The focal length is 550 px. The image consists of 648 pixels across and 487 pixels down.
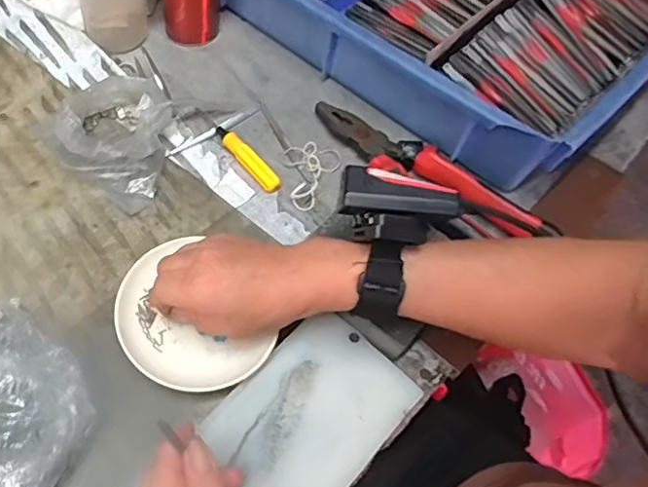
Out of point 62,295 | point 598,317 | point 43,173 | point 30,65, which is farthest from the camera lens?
point 30,65

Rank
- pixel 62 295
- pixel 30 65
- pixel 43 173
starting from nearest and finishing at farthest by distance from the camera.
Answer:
pixel 62 295
pixel 43 173
pixel 30 65

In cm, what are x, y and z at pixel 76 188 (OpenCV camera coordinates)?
(-21.9, -4.9, 45.1)

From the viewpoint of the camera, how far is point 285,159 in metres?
0.512

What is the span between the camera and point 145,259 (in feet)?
1.362

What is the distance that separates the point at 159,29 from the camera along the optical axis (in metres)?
0.567

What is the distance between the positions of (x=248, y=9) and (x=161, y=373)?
400 millimetres

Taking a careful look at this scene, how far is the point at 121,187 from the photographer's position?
451 millimetres

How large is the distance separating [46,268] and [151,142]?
0.450 feet

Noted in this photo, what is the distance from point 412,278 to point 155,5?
0.416 metres

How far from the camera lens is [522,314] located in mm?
361

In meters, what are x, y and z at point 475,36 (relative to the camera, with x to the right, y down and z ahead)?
(0.126, -0.185, 0.532)

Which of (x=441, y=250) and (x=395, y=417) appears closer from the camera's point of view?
(x=441, y=250)

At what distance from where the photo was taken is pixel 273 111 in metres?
0.542

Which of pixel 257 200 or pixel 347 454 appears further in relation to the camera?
pixel 257 200

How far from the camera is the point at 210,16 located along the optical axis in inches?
22.19

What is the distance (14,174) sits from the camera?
441 millimetres

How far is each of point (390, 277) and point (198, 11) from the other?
0.363 m

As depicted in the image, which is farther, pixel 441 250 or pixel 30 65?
pixel 30 65

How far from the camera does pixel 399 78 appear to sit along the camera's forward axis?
1.647 feet

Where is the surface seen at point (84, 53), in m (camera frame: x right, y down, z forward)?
(-0.249, -0.199, 0.528)

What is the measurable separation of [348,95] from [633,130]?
26.8 centimetres

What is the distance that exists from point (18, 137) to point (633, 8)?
23.84 inches
